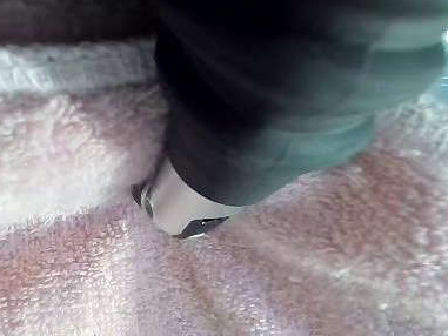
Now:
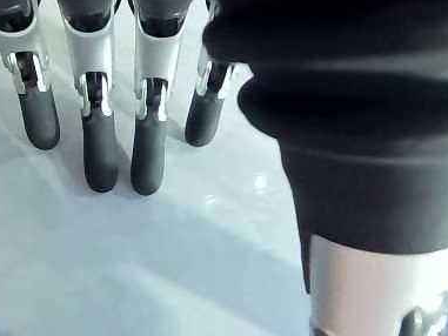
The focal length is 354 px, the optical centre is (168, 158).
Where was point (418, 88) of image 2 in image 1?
on the gripper
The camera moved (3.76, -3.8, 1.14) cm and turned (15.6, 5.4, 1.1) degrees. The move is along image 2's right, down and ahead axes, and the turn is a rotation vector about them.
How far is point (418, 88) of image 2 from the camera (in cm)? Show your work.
In image 1: it moves with the camera, so can't triangulate
Depth by eye ~ 5.1 cm
